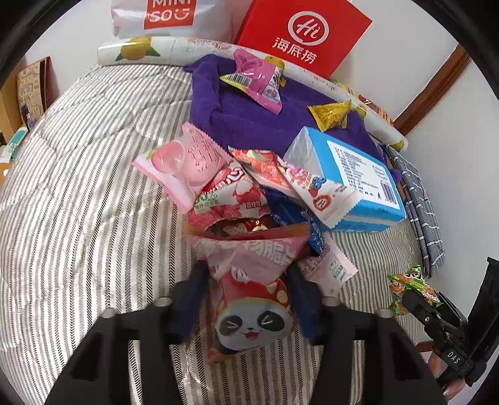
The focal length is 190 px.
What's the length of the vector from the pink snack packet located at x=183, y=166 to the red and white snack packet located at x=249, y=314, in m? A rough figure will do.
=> 0.11 metres
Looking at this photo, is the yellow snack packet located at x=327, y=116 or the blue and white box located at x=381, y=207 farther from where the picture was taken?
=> The yellow snack packet
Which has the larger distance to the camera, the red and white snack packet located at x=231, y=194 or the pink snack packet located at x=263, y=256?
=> The red and white snack packet
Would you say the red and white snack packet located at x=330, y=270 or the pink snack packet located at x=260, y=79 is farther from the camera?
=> The pink snack packet
